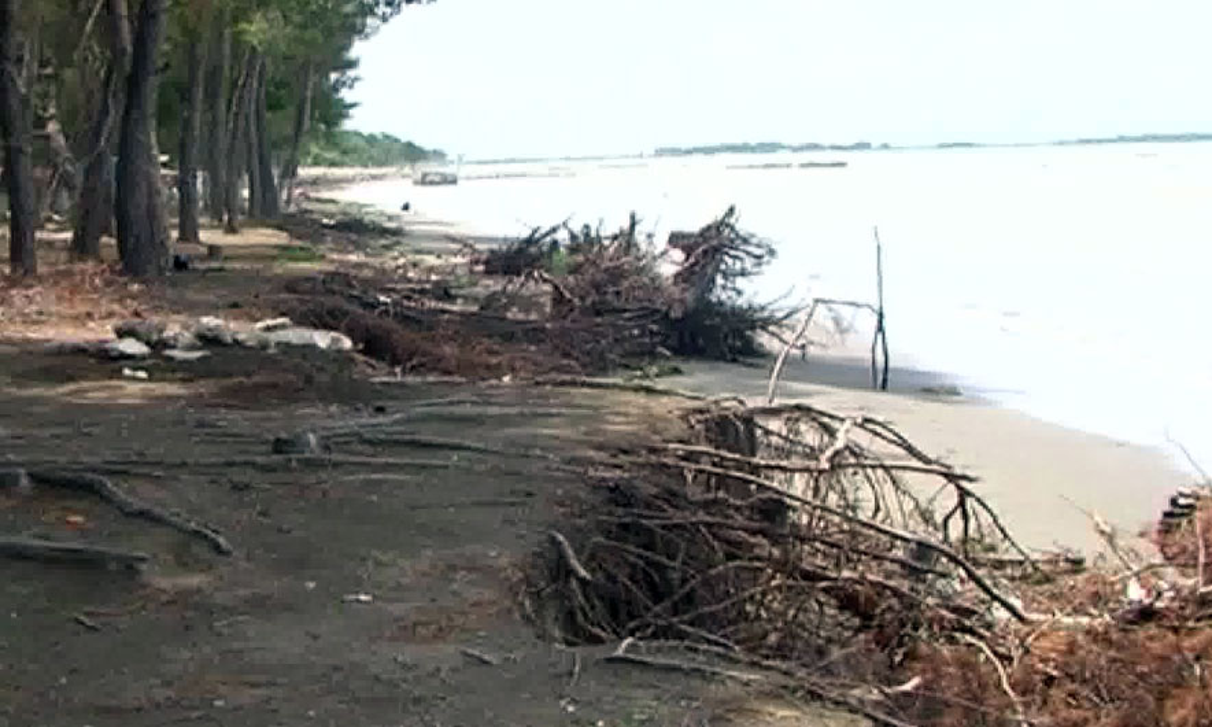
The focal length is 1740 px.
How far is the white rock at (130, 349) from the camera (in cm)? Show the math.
Edges: (103, 347), (150, 347)
Real span ≈ 38.0 cm
Apparent span = 150 − 103 = 47 px
Distance from the camera = focal length × real span ÷ apparent span = 1740 × 38.0 ÷ 47 = 1406.8 cm
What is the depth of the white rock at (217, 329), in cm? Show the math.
Edges: (194, 327), (233, 334)
Real span ≈ 36.0 cm
Apparent span = √((233 − 194)² + (334 − 327)²) = 40 px
Distance from the camera = focal length × real span ÷ apparent span = 1740 × 36.0 ÷ 40 = 1566.0 cm
